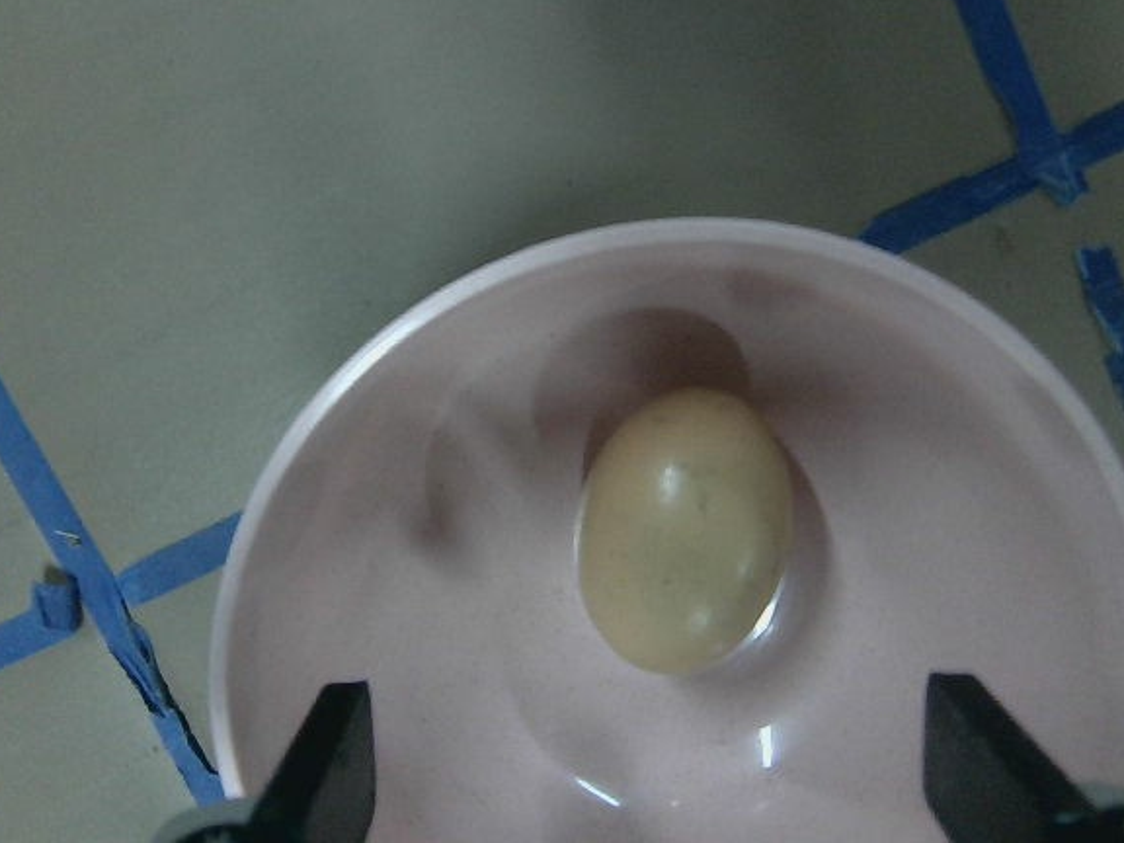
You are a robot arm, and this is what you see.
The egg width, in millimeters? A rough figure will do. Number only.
41
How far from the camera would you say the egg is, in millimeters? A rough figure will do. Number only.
172
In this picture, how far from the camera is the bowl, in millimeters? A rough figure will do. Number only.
174
